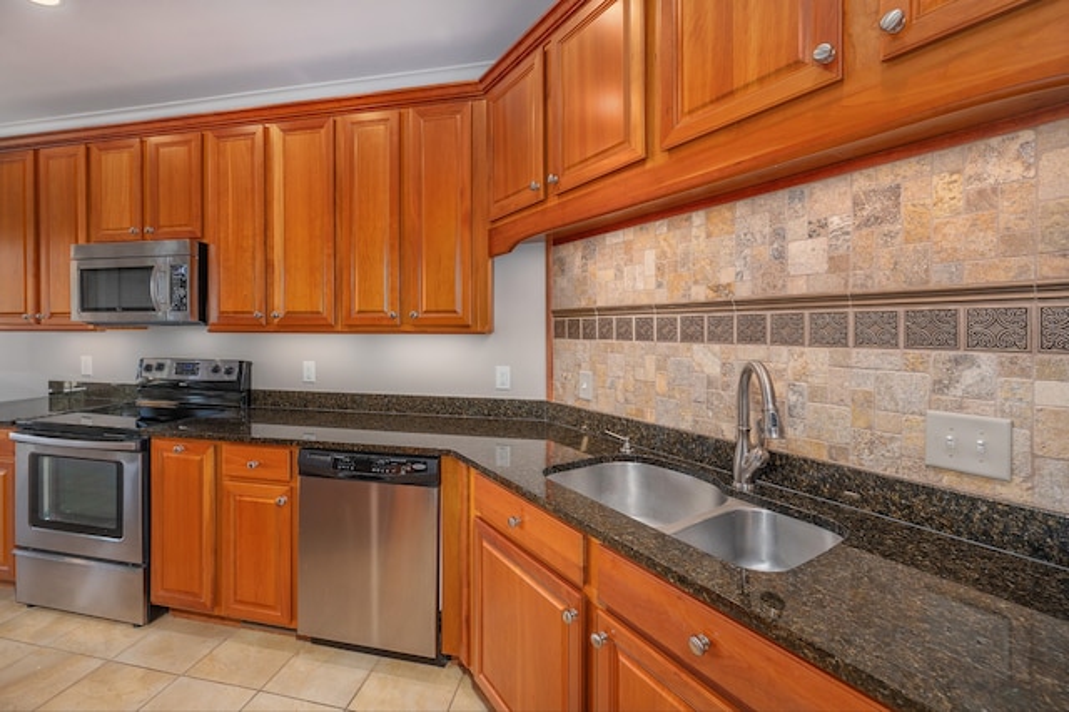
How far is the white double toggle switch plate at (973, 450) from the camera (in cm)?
98.1
